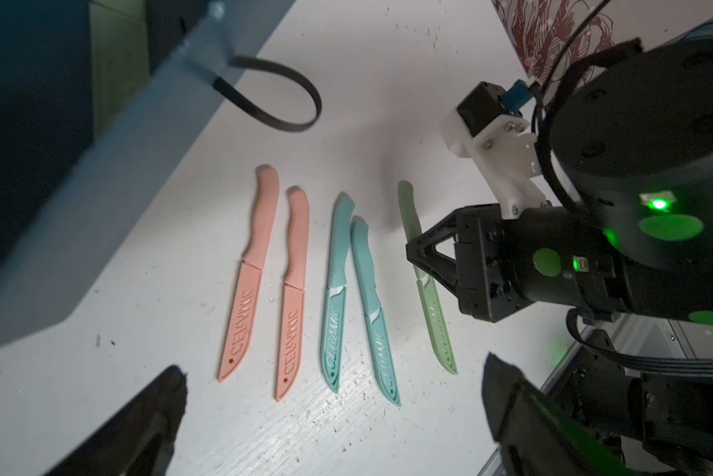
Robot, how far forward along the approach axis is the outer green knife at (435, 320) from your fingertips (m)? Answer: 0.125
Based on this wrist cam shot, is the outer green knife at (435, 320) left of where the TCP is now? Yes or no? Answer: No.
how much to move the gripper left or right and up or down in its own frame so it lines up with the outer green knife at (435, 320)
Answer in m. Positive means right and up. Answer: (0.082, -0.111)
